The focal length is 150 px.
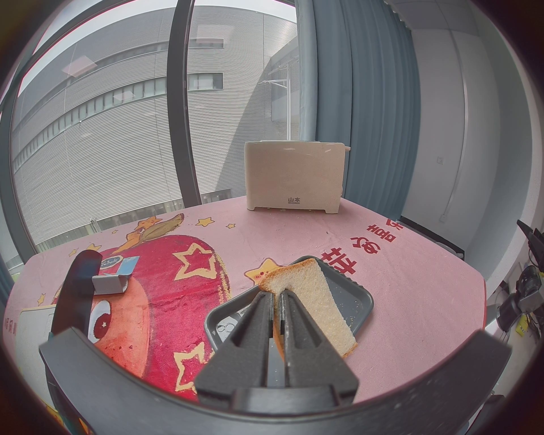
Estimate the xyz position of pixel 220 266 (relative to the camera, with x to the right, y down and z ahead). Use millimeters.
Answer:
(-73, 70, 202)

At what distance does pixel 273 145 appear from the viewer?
0.286 meters

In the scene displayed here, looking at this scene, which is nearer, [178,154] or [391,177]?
[178,154]

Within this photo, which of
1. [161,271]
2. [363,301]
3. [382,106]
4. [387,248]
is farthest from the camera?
[382,106]

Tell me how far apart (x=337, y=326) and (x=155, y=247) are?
0.303 meters

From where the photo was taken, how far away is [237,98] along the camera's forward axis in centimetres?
57.6

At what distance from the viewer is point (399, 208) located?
1.405 metres

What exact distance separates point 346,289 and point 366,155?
3.382 feet

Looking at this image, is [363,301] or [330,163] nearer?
[363,301]

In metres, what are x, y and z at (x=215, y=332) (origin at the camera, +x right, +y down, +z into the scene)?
(-0.053, 0.109, 0.112)

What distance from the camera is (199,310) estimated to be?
0.454ft

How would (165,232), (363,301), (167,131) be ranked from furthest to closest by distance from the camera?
1. (167,131)
2. (165,232)
3. (363,301)

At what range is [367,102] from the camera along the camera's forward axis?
68.1 cm

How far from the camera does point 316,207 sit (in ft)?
1.099

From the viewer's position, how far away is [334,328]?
78 mm

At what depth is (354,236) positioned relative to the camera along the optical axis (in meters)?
0.258

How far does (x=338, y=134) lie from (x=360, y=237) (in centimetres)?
58.7

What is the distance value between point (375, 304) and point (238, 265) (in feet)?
0.607

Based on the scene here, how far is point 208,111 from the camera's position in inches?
21.73

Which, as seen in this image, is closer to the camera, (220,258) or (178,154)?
(220,258)

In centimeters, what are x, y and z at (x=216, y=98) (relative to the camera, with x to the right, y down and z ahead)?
(-25.3, -54.2, 53.8)

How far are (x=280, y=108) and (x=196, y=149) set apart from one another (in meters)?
0.482

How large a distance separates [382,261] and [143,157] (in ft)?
2.984
